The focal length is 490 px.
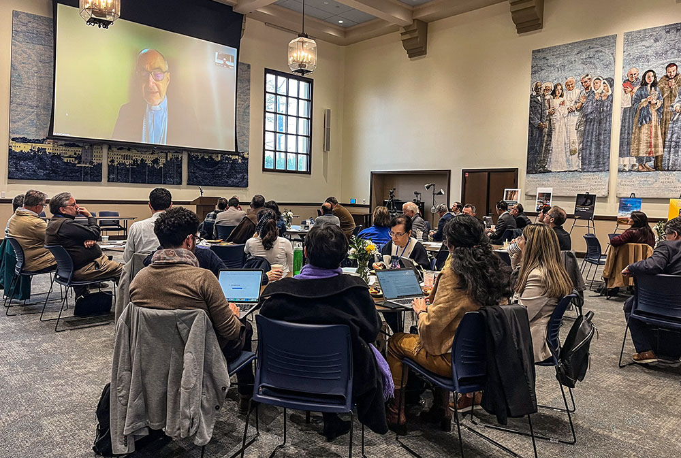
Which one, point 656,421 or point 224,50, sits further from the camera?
point 224,50

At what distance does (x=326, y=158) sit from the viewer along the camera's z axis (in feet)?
52.2

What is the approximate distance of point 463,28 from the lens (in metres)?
12.9

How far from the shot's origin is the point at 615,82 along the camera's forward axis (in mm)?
10492

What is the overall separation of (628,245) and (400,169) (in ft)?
27.8

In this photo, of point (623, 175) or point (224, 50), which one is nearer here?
point (623, 175)

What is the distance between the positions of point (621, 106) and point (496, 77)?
120 inches

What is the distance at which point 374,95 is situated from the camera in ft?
49.7

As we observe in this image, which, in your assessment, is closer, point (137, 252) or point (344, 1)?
point (137, 252)

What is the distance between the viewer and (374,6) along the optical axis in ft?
40.6

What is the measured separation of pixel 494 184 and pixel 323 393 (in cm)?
1110

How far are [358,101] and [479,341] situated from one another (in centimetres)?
1393

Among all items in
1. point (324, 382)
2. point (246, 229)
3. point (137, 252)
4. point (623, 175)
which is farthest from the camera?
point (623, 175)

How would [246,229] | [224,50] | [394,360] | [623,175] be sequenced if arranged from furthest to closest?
[224,50] > [623,175] > [246,229] > [394,360]

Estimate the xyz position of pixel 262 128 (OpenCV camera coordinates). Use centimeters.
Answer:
(-224, -288, 1420)

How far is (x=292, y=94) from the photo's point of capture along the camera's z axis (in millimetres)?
14977

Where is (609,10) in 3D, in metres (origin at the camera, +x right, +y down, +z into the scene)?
(5.72, -4.64, 10.49)

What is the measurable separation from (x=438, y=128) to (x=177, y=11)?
7263mm

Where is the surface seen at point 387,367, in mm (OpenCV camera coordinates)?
(243, 711, 2541)

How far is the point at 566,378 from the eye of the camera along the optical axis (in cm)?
281

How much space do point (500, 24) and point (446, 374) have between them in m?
11.8

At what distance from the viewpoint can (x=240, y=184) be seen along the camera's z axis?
13812mm

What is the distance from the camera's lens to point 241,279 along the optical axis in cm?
304
